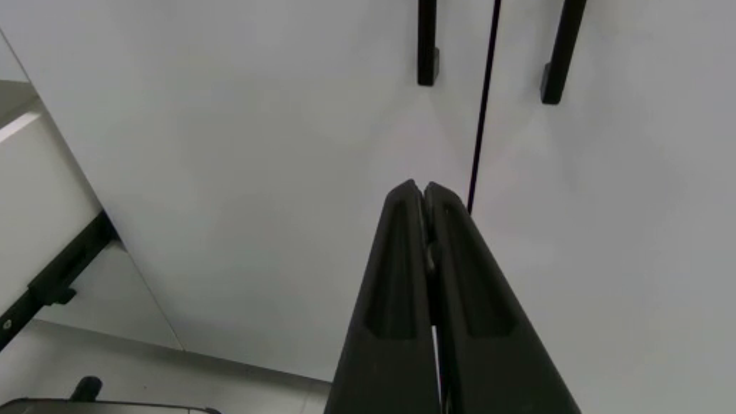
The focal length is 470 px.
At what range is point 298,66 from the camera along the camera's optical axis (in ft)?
1.06

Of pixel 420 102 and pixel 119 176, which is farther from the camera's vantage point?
pixel 119 176

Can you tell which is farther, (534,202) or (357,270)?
(357,270)

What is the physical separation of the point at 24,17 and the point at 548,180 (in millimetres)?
411

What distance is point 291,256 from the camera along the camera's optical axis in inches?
18.42

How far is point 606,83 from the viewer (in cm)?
27.4

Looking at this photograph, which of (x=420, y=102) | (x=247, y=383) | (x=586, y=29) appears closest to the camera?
(x=586, y=29)

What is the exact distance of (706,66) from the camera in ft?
0.83

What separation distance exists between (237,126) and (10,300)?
280 mm

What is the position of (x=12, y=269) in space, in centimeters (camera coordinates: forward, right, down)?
(44.0, -32.6, 5.7)

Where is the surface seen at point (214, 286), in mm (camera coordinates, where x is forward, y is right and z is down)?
(544, -175, 92)

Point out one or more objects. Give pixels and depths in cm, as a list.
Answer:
- white cabinet doors [266, 140]: 37.7 cm

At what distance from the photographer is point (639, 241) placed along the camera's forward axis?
344 mm

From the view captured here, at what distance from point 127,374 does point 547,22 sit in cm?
80.2

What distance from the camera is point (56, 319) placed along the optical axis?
726mm

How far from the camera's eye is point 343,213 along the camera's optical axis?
40.9cm

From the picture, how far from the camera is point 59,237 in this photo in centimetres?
48.3

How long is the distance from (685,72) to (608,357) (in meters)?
0.30
